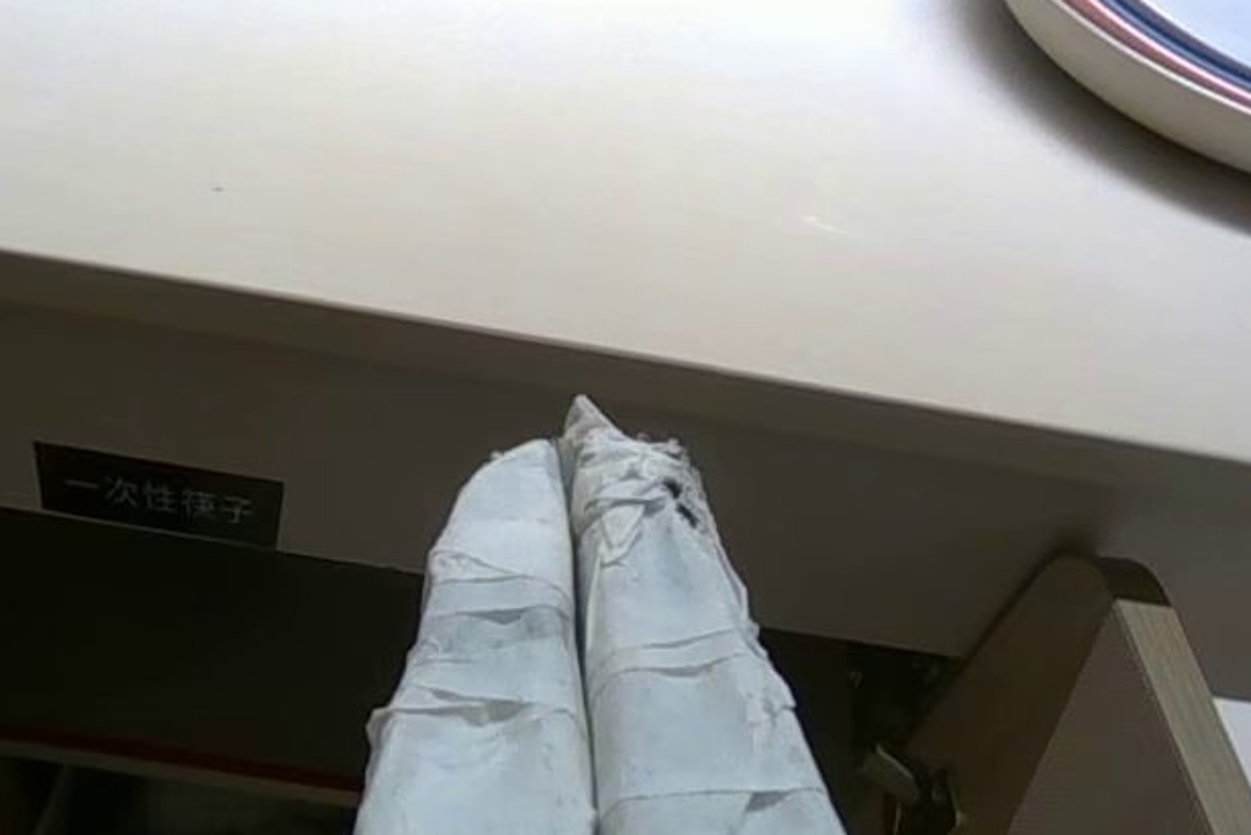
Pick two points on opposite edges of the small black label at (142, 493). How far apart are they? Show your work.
Actual size ≈ 6.6 cm
Edge pixels: (36, 476), (280, 517)
Size in the image = sqrt((280 - 36)^2 + (517 - 476)^2) = 247 px
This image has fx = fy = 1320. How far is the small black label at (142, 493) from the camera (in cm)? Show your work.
Depth = focal length * actual size / size in the image = 1320 * 6.6 / 247 = 35.3 cm
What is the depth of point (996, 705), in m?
0.368
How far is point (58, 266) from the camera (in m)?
0.294
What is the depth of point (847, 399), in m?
0.305
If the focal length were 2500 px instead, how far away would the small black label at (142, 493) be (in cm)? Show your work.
Depth = focal length * actual size / size in the image = 2500 * 6.6 / 247 = 66.8 cm
